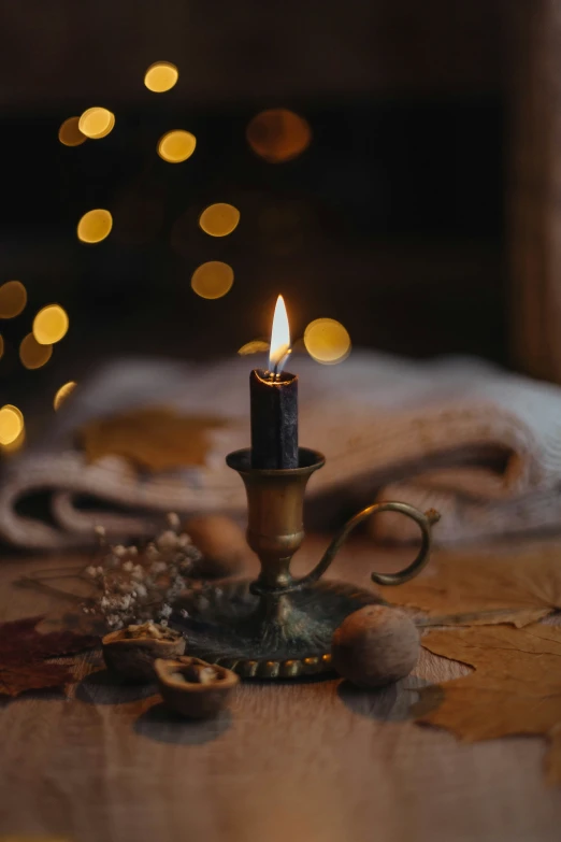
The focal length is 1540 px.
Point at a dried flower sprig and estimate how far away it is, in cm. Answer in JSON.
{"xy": [143, 576], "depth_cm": 74.7}
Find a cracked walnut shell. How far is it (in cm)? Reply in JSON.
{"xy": [141, 650], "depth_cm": 64.2}
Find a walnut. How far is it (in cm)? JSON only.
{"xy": [375, 646], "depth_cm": 62.6}
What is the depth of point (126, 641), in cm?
64.3
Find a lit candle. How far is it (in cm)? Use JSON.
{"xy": [275, 403], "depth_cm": 65.0}
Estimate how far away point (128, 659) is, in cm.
64.5
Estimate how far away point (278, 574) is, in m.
0.67
